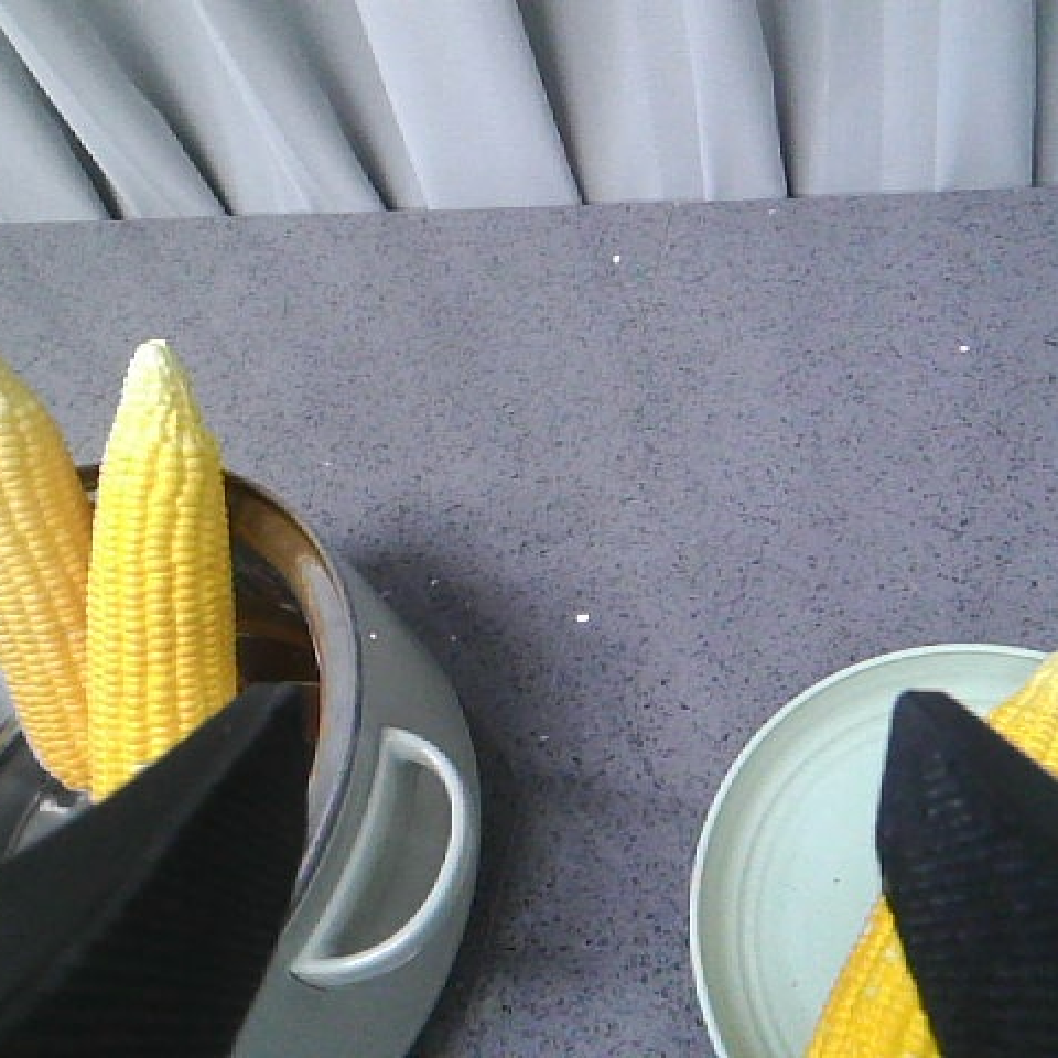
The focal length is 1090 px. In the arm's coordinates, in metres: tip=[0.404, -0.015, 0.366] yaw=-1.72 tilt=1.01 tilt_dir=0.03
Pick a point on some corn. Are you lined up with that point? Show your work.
Corn: pixel (16, 505)
Spot straight below the gripper: below the picture
Error right in the picture ≈ -0.230 m
Error up in the picture ≈ 0.157 m
Picture right, in the arm's axes = (cos(yaw), sin(yaw)) = (cos(-1.72), sin(-1.72)) = (-0.149, -0.989)
Picture up, in the arm's axes = (-sin(yaw), cos(yaw)) = (0.989, -0.149)
Move = error right * picture right + error up * picture up = -0.230 * (-0.149, -0.989) + 0.157 * (0.989, -0.149) = (0.190, 0.204) m
Target = tip + move = (0.404, -0.015) + (0.190, 0.204) = (0.594, 0.189) m
Length of the move = sqrt(0.190^2 + 0.204^2) = 0.279 m
Lined up (within 0.02 m)? 0.279 >= 0.02, so no
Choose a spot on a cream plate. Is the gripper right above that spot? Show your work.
Cream plate: pixel (785, 882)
Spot straight below the gripper: below the picture
Error right in the picture ≈ -0.007 m
Error up in the picture ≈ 0.067 m
Picture right, in the arm's axes = (cos(yaw), sin(yaw)) = (cos(-1.72), sin(-1.72)) = (-0.149, -0.989)
Picture up, in the arm's axes = (-sin(yaw), cos(yaw)) = (0.989, -0.149)
Move = error right * picture right + error up * picture up = -0.007 * (-0.149, -0.989) + 0.067 * (0.989, -0.149) = (0.067, -0.003) m
Target = tip + move = (0.404, -0.015) + (0.067, -0.003) = (0.471, -0.018) m
Length of the move = sqrt(0.067^2 + (-0.003)^2) = 0.067 m
Lined up (within 0.02 m)? 0.067 >= 0.02, so no
